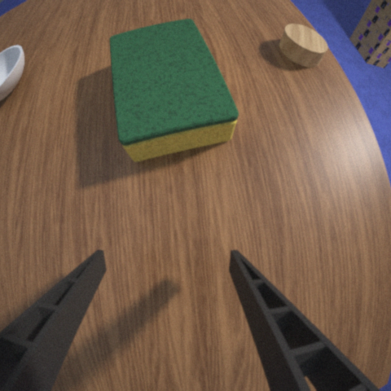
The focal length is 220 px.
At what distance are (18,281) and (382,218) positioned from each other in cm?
30.2

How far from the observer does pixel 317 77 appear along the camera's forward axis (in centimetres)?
16.7

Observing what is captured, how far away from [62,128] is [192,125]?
116mm

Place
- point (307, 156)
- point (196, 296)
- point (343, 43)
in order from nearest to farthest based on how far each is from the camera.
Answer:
point (196, 296) → point (307, 156) → point (343, 43)

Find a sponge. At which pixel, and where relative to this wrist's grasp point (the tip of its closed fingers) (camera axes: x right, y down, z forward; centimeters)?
(168,90), offset (-0.2, -9.7, 1.8)

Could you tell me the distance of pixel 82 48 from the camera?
6.99 inches

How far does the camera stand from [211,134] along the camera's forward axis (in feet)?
0.438

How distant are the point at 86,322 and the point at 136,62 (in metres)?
0.185

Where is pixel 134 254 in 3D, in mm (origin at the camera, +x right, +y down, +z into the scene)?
(-38, 38, 133)

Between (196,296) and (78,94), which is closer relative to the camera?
(196,296)

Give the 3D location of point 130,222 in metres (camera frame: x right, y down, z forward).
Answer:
(-0.042, 0.017, 0.137)

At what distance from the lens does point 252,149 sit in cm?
14.9

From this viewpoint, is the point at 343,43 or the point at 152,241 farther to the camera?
the point at 343,43

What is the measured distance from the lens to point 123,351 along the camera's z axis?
0.384 ft

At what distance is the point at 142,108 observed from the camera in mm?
120

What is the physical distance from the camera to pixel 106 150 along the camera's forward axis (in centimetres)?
14.9

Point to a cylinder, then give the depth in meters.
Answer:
(303, 45), 0.150 meters

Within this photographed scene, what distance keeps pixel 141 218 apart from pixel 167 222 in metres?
0.017

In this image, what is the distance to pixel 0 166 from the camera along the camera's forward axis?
147 mm
